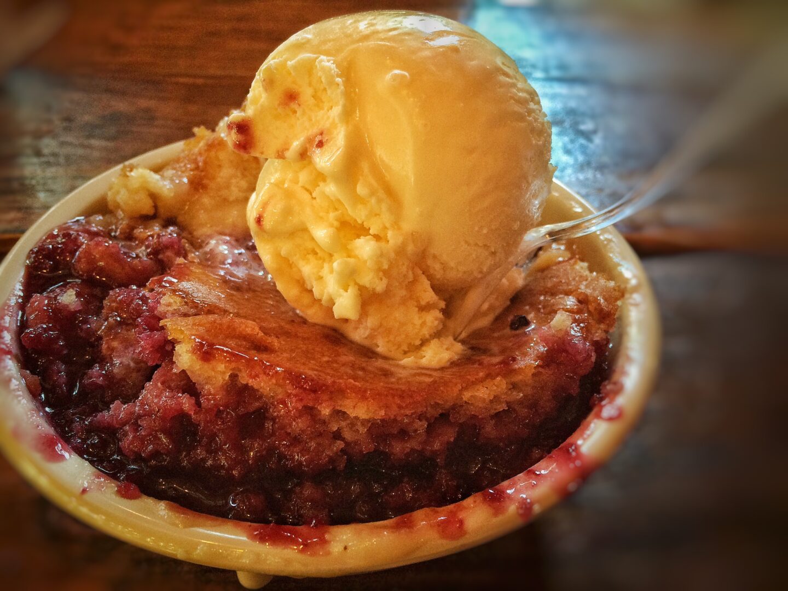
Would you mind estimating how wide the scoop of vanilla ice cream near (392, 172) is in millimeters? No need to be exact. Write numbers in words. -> Fifty-nine millimetres
